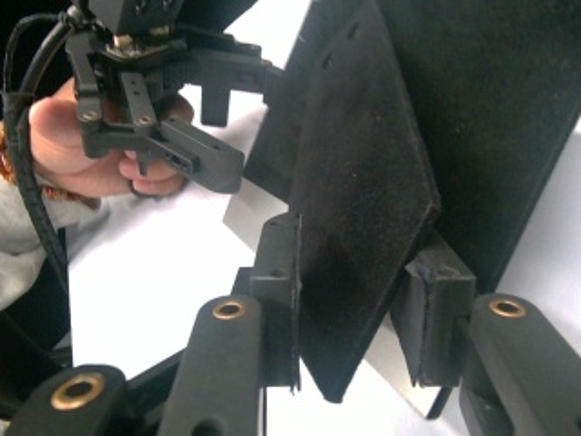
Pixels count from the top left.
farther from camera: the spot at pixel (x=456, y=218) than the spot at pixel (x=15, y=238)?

no

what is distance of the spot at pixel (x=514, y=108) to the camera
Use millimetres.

83 millimetres

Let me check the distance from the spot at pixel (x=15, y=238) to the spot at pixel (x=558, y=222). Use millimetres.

335 millimetres

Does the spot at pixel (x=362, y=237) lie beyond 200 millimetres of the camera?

no

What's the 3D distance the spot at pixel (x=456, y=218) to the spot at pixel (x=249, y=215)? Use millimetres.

126 millimetres

